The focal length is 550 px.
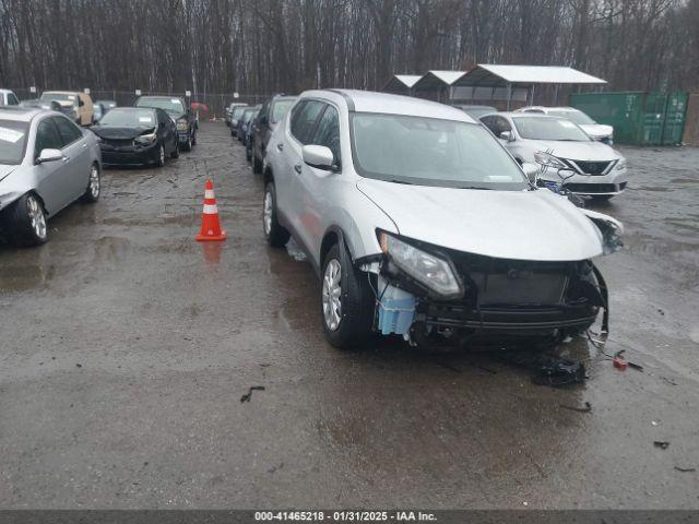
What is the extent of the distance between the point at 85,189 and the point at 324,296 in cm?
608

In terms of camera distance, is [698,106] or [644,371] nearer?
[644,371]

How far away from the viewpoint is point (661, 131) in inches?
1028

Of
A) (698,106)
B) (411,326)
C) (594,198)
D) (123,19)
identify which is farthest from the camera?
(123,19)

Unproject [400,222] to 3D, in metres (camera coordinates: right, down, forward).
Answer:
(0.33, -0.26, 3.57)

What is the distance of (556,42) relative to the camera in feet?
173

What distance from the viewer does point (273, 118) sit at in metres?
11.5

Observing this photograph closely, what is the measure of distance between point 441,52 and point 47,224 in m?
50.3

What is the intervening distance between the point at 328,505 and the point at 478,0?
188 feet

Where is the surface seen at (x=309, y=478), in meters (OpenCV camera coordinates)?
(-0.20, 1.09, 2.77)

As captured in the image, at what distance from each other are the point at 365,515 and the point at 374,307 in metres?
1.48

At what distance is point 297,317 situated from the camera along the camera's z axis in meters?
4.75

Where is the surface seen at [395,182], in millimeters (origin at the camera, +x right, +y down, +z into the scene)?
(366, -625, 4367)

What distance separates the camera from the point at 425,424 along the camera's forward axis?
10.7 feet

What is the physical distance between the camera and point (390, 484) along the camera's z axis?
2.75m

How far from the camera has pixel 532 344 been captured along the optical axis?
3803 mm

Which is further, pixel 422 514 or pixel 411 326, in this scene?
pixel 411 326

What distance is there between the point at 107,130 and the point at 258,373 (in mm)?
11016

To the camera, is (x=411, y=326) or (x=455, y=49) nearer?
(x=411, y=326)

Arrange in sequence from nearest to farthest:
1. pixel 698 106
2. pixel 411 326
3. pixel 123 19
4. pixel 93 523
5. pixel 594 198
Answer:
pixel 93 523, pixel 411 326, pixel 594 198, pixel 698 106, pixel 123 19

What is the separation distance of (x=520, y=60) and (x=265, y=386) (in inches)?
2208

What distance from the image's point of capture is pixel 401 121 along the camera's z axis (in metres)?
5.12

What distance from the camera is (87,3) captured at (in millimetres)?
45906
